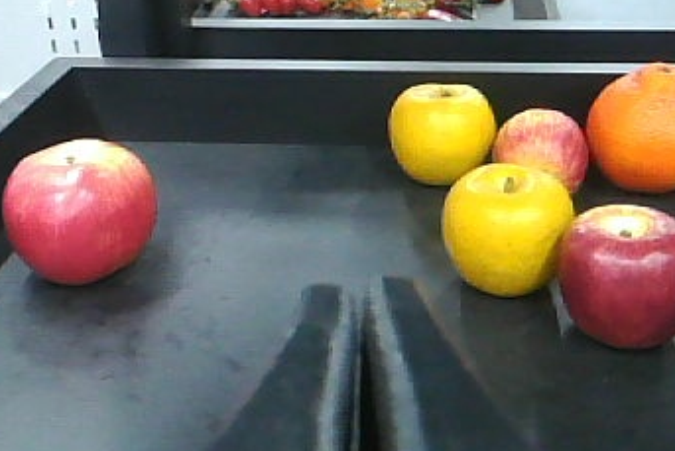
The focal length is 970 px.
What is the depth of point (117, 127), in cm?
85.9
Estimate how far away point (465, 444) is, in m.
0.080
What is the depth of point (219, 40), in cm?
93.1
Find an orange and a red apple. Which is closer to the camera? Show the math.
Orange: pixel (650, 121), depth ~ 71.1 cm
Red apple: pixel (81, 195), depth ~ 60.7 cm
Comparison: 60.7 < 71.1
Closer: red apple
